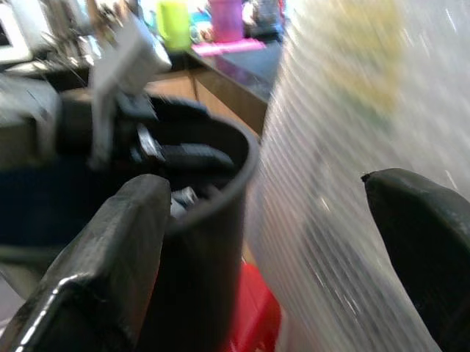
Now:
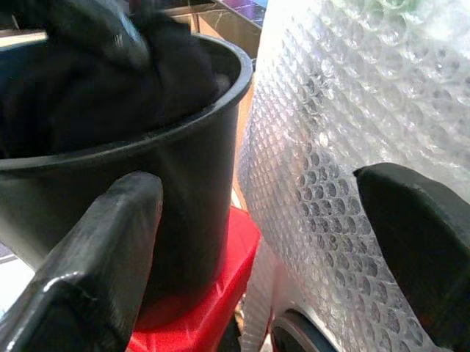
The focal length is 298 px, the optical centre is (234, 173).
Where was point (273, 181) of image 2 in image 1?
[282, 245]
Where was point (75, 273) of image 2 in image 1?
on the gripper
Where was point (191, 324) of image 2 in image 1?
out of view
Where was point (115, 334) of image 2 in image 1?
on the gripper
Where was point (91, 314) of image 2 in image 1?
on the gripper
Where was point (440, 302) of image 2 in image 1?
on the gripper
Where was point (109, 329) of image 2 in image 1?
on the gripper
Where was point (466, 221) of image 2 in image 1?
on the gripper
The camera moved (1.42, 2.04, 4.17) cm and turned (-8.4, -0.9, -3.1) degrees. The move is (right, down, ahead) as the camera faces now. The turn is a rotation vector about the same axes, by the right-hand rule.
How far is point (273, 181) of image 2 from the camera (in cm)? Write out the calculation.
Match in image 1: (282, 245)
Lens distortion: small
Without the rotation = (282, 245) rotated by (8.4, 0.9, 3.1) degrees = (283, 203)
Shift in y = 203 - 181 = 22 px
Pixels from centre = 203 - 173 = 30 px
Depth = (focal length · move down - pixels from centre · move ahead) / shift = (298 · 2.04 - 30 · 4.17) / 22 = (607.92 - 125.1) / 22 = 482.82 / 22 = 21.9 cm
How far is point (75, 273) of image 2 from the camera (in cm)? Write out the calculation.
Match in image 1: it moves with the camera, so can't triangulate
Depth ≈ 5.5 cm
